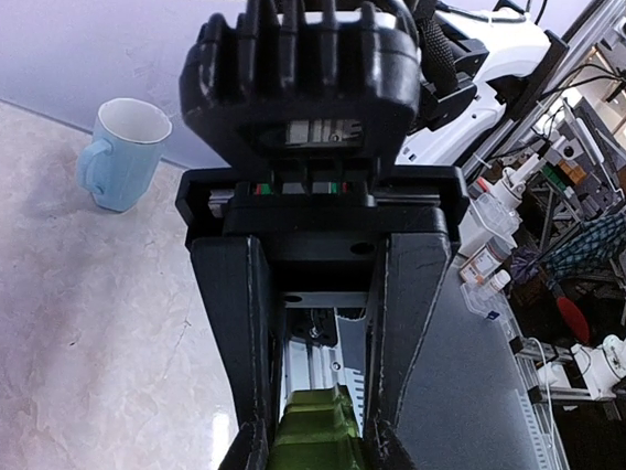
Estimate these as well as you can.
camera depth of point [554, 92]	53.1 centimetres
further back: point [394, 226] or point [61, 395]	Point [61, 395]
distance between point [554, 92] and point [570, 134]	16.3 centimetres
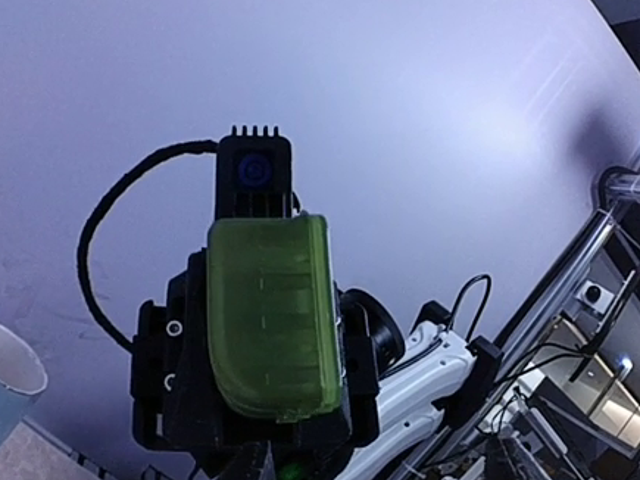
camera depth of point [503, 170]	66.7 centimetres
further back: point [64, 47] or point [523, 155]	Point [523, 155]
distance between point [315, 167] and point [503, 170]	26.1 centimetres
